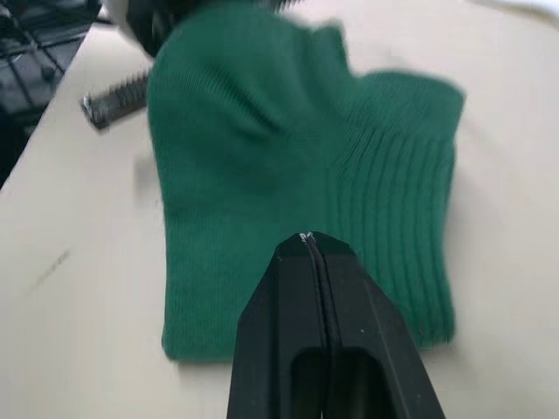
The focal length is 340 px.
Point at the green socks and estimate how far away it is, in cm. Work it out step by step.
Pixel: (263, 157)
Opposite edges: (161, 184), (454, 166)
Apparent size = sqrt((454 - 161)**2 + (184 - 166)**2) = 294 px
True size ~ 10.2 cm
Distance from the camera = focal length * true size / apparent size = 340 * 10.2 / 294 = 11.8 cm
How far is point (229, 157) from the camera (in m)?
0.125
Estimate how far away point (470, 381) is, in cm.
9.0
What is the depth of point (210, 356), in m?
0.098
